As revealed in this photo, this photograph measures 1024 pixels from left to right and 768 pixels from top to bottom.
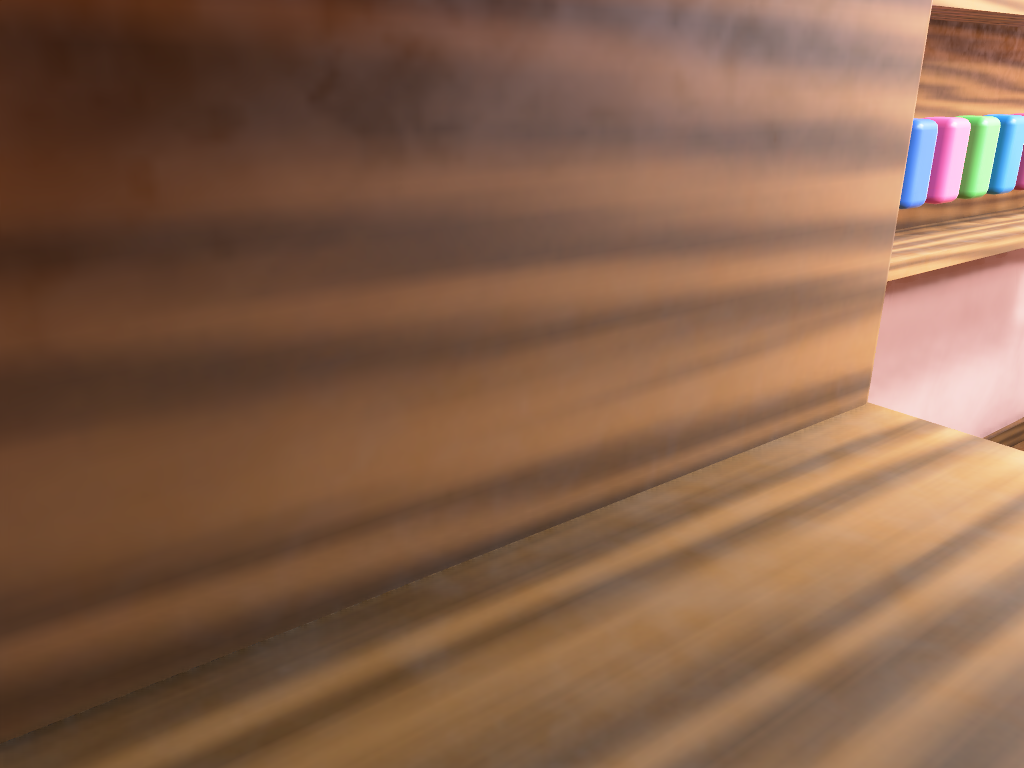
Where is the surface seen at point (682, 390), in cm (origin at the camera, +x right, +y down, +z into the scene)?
(9.8, 0.4, 49.2)

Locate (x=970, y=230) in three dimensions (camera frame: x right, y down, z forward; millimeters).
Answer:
(1097, -367, 2055)

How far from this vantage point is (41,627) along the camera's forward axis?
303mm

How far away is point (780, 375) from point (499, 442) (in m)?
0.227

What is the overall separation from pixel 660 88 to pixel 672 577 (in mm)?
236

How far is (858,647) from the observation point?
1.188ft

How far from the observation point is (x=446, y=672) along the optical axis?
1.130 feet

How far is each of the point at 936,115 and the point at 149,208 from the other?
214.2cm

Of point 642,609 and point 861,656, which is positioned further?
point 642,609

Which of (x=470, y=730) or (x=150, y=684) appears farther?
(x=150, y=684)

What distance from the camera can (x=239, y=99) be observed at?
0.968 ft

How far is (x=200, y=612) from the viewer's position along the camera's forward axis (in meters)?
0.340

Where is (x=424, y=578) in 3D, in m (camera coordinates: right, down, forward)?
(-0.042, 0.092, 0.408)

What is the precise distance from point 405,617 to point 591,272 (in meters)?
0.185

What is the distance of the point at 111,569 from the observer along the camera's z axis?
31.3 centimetres

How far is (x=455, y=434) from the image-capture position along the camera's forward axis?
0.396m

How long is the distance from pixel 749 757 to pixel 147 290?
26.5 centimetres

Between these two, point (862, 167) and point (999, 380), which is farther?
point (999, 380)

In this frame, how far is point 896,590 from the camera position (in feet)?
1.321

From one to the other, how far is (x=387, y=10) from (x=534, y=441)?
20.9 cm

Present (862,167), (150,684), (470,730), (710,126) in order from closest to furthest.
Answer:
1. (470,730)
2. (150,684)
3. (710,126)
4. (862,167)

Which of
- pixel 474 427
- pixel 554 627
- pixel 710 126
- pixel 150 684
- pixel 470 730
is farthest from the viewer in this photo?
pixel 710 126

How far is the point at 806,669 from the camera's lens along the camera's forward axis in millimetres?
348
